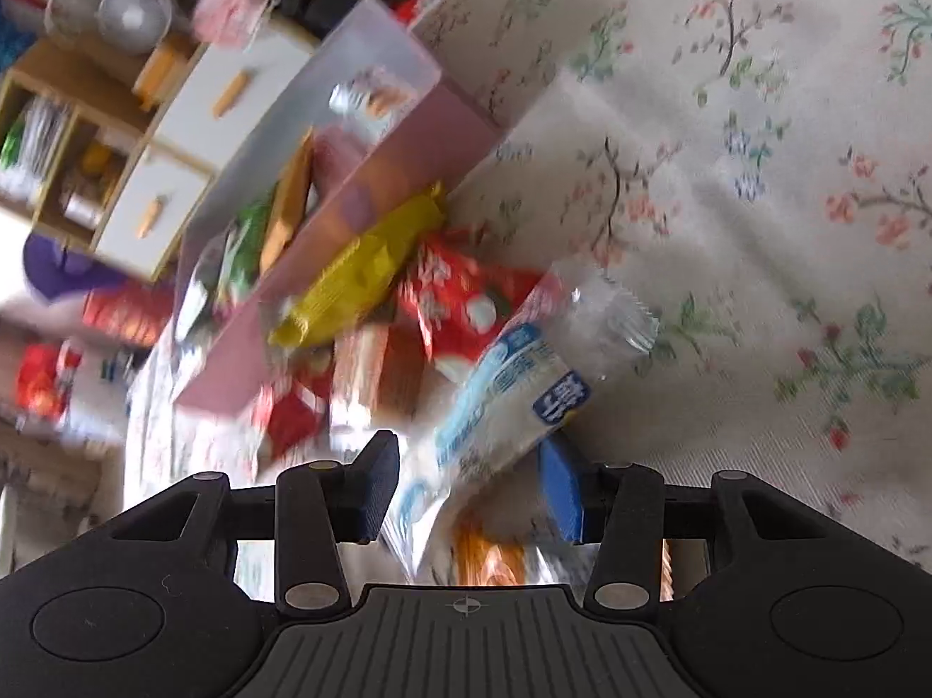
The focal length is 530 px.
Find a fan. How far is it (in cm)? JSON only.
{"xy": [135, 10], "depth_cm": 83.5}
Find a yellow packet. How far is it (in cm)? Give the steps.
Position in the image: (355, 281)
Opposite edges: (341, 252), (386, 293)
Span in the image = √((386 − 341)² + (293 − 252)²) = 61 px
Real span ≈ 2.3 cm
Depth = focal length × real span / span in the image = 530 × 2.3 / 61 = 20.0 cm
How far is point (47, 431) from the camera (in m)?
1.502
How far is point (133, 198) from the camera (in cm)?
106.3
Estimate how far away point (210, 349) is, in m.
0.268
